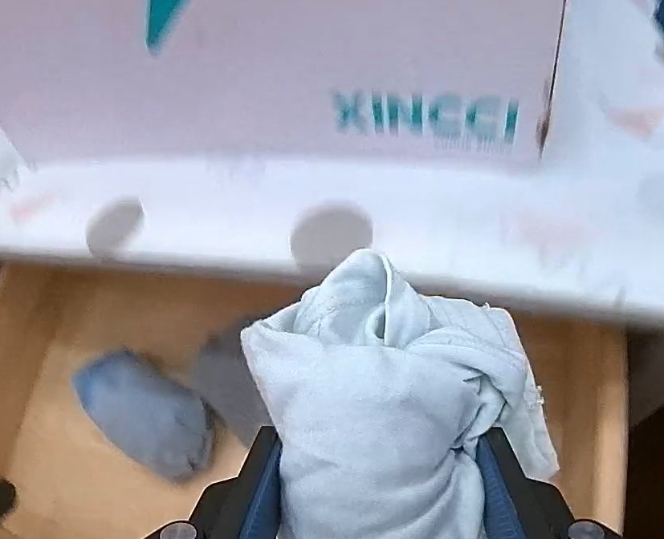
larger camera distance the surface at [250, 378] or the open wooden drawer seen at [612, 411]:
the surface at [250, 378]
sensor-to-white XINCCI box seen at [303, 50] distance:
6.3 inches
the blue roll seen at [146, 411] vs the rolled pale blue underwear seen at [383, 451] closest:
the rolled pale blue underwear
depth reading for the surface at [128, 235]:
8.2 inches
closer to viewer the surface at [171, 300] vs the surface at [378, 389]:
the surface at [378, 389]
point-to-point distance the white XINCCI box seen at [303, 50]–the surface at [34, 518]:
13.8 inches
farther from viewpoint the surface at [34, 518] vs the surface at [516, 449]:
the surface at [34, 518]
